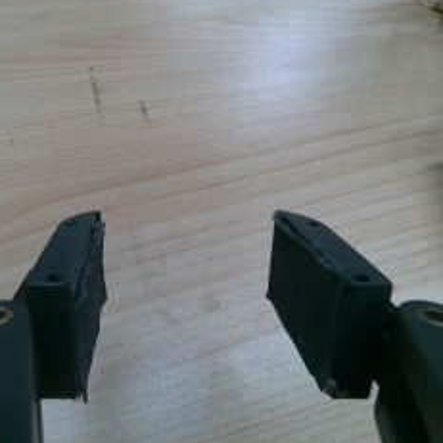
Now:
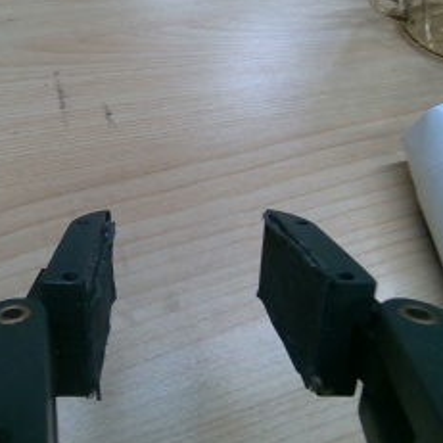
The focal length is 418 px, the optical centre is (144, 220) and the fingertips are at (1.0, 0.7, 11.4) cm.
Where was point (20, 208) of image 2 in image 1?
[56, 203]
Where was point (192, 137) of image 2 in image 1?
[230, 133]
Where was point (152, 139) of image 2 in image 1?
[189, 135]
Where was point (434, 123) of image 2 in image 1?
out of view
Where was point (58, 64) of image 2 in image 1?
[92, 59]
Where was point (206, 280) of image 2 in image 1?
[246, 280]
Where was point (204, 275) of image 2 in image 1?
[244, 274]
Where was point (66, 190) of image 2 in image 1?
[102, 186]
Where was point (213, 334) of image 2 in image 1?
[255, 335]
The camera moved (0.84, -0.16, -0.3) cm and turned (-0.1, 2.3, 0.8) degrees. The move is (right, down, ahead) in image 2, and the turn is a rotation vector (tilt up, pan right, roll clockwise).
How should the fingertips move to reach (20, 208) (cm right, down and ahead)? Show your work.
Same point in image 1: (56, 203)
Lens distortion: small
Without the rotation = (56, 203) rotated by (0.1, -2.3, -0.8) degrees = (38, 203)
Disparity in x = 38 - 20 = 18 px
Pixels from centre = 38 - 144 = -106 px
Depth = (focal length * move right - pixels from centre * move ahead) / disparity = (418 * 0.84 - (-106) * (-0.3)) / 18 = (351.12 - 31.8) / 18 = 319.32 / 18 = 17.7 cm
Right of the camera = (x - centre x) * depth / focal length = (20 - 144) * 17.7 / 418 = -5.3 cm
Down from the camera = (y - centre y) * depth / focal length = (208 - 220) * 17.7 / 418 = -0.5 cm
From the fingertips = (right, down, depth) - fingertips = (-5.3, -0.5, 17.7) - (1.0, 0.7, 11.4) = (-6.3, -1.2, 6.3) cm
Between the fingers? no
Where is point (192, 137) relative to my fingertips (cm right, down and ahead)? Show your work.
Same point in image 1: (230, 133)
Lens distortion: small
Without the rotation = (230, 133) rotated by (0.1, -2.3, -0.8) degrees = (211, 132)
Disparity in x = 211 - 192 = 19 px
Pixels from centre = 211 - 144 = 67 px
Depth = (focal length * move right - pixels from centre * move ahead) / disparity = (418 * 0.84 - 67 * (-0.3)) / 19 = (351.12 - (-20.1)) / 19 = 371.22 / 19 = 19.5 cm
Right of the camera = (x - centre x) * depth / focal length = (192 - 144) * 19.5 / 418 = 2.2 cm
Down from the camera = (y - centre y) * depth / focal length = (137 - 220) * 19.5 / 418 = -3.9 cm
From the fingertips = (right, down, depth) - fingertips = (2.2, -3.9, 19.5) - (1.0, 0.7, 11.4) = (1.2, -4.6, 8.1) cm
Between the fingers? no
